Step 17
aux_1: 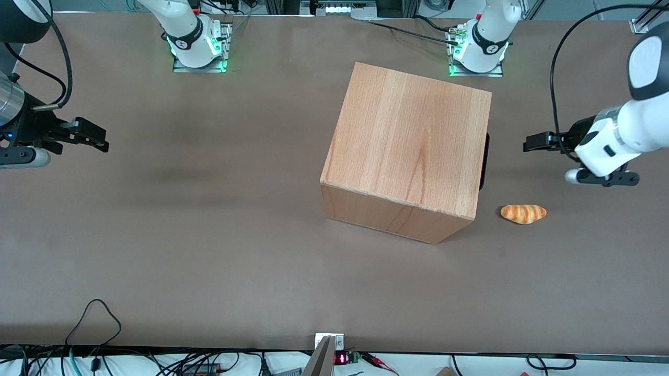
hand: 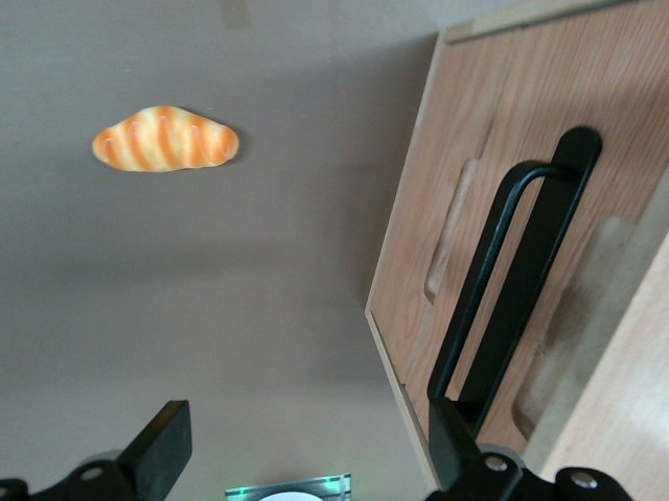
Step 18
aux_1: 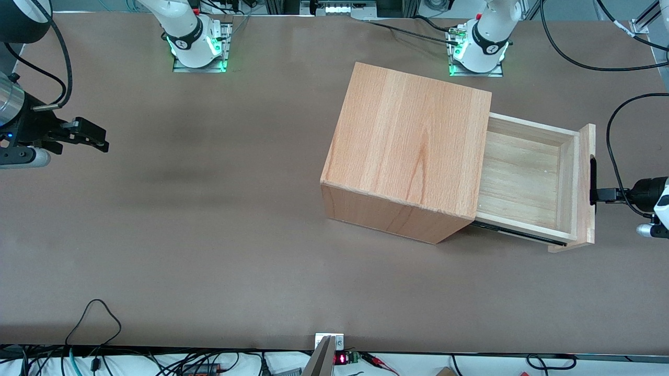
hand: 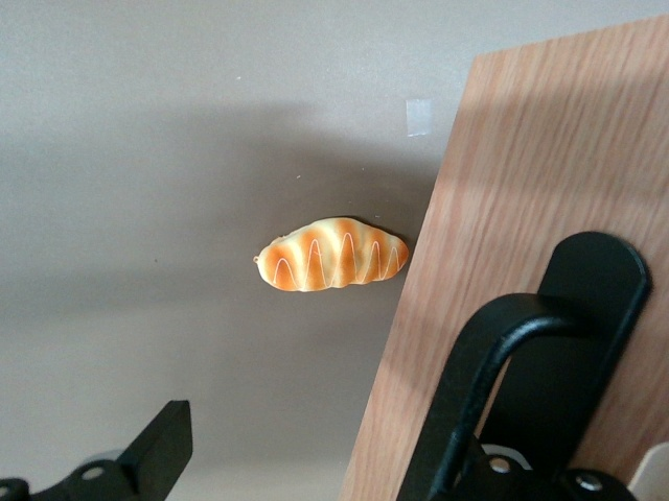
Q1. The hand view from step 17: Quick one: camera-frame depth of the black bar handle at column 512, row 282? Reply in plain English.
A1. It's about 24.2 centimeters away.

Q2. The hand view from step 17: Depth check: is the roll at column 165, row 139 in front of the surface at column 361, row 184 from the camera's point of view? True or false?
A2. True.

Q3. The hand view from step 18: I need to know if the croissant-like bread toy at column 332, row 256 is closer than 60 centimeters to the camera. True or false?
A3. True.

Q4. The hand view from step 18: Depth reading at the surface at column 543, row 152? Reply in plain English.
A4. Looks like 13.5 centimeters.

